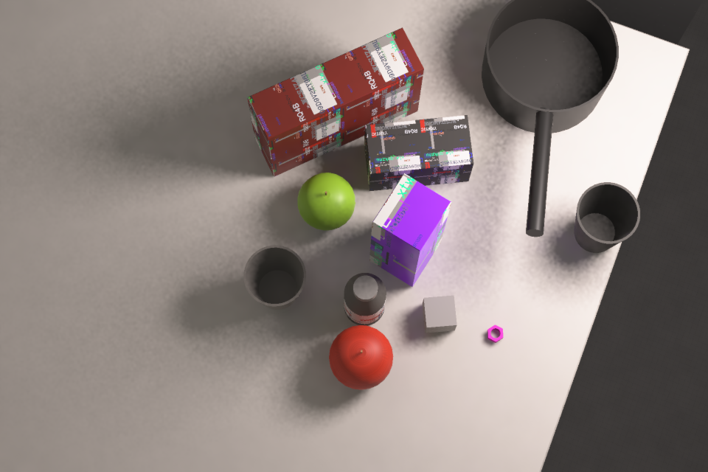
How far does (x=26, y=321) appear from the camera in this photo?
1908mm

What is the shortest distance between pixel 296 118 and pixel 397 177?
6.78 inches

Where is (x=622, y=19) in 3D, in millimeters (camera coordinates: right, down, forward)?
(427, -344, 2362)

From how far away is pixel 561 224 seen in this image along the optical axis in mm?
1944

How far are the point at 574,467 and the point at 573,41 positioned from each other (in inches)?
34.12

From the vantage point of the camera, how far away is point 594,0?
2335 mm

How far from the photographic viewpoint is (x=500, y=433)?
1.877 metres

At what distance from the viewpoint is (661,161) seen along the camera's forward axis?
2692 mm

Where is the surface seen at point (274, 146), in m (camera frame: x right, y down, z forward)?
(-0.098, -0.111, 1.837)

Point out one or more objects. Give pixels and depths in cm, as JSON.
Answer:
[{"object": "box", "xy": [418, 152], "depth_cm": 188.1}]

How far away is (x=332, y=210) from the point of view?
1880 mm

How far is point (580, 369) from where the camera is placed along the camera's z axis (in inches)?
102.28

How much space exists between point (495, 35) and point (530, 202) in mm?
269

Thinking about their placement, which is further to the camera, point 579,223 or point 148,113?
point 148,113

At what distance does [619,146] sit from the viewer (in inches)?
77.57

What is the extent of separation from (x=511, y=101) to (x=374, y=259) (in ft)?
0.876

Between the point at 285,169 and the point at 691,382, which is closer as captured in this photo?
the point at 285,169

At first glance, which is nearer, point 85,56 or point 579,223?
point 579,223
